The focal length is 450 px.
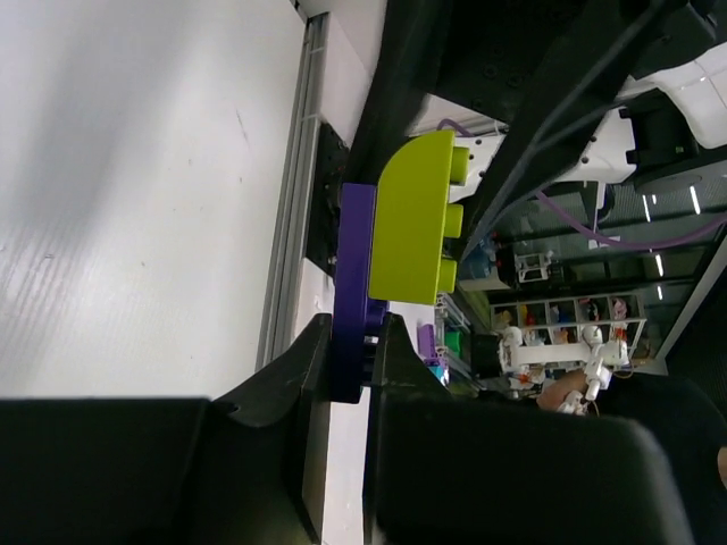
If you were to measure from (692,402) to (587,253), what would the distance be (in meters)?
4.543

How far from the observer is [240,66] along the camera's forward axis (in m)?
0.438

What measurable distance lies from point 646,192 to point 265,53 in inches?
16.69

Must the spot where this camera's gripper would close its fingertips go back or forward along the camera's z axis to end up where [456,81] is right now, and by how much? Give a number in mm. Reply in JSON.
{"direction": "forward", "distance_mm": 29}

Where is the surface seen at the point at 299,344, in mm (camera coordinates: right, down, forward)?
(-16, 17, 114)

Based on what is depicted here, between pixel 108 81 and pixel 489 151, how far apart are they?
1.131ft

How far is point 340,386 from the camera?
0.397ft

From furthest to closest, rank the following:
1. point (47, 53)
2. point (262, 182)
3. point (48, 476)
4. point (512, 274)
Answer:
point (512, 274), point (262, 182), point (47, 53), point (48, 476)

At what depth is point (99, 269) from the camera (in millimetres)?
278

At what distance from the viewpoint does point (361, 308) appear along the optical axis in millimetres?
126

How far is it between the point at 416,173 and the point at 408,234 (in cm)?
1.7

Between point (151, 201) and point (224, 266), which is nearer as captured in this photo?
point (151, 201)

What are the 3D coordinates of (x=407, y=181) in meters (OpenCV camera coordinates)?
(0.012, -0.026, 0.123)

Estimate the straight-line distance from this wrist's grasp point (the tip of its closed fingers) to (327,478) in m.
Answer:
0.063

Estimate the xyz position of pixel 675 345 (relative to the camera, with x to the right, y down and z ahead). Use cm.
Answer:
(355.3, 78.6, 503.1)

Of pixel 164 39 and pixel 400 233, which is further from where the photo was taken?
pixel 164 39

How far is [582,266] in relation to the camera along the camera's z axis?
204.82 inches

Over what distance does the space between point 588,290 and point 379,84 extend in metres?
5.916

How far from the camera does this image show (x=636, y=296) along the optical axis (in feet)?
16.933

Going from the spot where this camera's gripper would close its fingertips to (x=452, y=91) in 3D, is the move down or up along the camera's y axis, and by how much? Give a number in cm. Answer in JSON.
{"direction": "up", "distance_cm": 9.3}

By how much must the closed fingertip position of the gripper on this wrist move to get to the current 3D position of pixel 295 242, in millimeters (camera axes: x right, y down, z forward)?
(-67, -54, 334)

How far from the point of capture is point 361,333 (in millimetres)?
125

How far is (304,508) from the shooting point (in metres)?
0.069

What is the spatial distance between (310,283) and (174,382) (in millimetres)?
202

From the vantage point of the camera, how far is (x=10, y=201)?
237mm

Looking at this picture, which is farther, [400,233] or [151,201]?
[151,201]

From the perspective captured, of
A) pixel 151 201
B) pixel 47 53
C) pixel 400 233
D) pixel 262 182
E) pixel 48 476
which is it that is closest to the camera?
pixel 48 476
